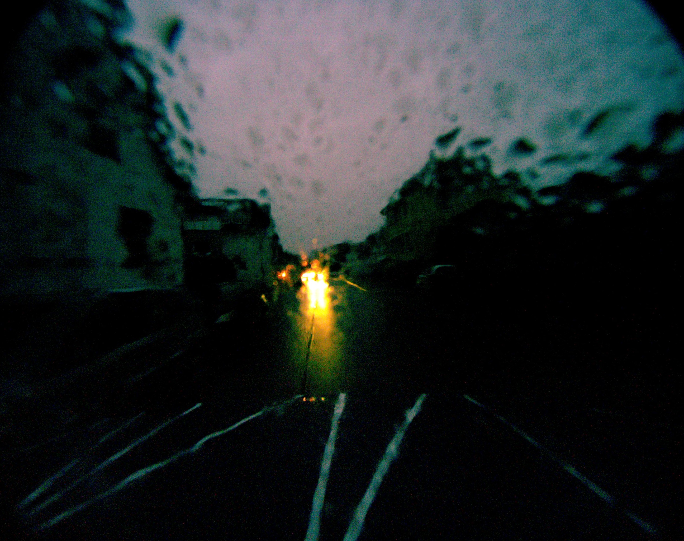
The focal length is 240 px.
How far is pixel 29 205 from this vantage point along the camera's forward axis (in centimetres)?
443

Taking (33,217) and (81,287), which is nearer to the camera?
(33,217)

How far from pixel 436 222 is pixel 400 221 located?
423 cm

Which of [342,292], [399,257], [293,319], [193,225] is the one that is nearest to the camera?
[293,319]

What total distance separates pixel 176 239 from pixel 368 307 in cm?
788

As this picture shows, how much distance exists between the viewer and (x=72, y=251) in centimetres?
517

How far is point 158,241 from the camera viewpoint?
8046 mm

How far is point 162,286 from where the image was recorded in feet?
26.7

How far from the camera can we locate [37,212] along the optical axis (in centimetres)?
457

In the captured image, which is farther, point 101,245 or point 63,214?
point 101,245

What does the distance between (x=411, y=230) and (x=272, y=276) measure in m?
19.1

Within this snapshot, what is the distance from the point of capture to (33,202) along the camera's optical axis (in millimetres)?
4504

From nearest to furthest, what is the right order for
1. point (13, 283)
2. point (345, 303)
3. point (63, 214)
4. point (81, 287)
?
point (13, 283) → point (63, 214) → point (81, 287) → point (345, 303)

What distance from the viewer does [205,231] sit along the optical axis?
24.1m

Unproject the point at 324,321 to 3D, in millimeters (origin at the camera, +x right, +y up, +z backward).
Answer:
(-638, -1636, -8179)

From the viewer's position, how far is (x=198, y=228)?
78.5 ft

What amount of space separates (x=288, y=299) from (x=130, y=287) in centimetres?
948

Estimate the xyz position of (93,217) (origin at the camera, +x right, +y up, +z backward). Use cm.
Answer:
(-593, 131, -571)

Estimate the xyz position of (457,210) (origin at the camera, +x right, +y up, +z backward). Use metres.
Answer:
(8.48, 4.66, -17.88)

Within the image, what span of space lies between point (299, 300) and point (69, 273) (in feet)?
33.2

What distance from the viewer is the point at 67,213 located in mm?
5111

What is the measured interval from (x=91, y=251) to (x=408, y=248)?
17.7 m

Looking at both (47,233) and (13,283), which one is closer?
(13,283)
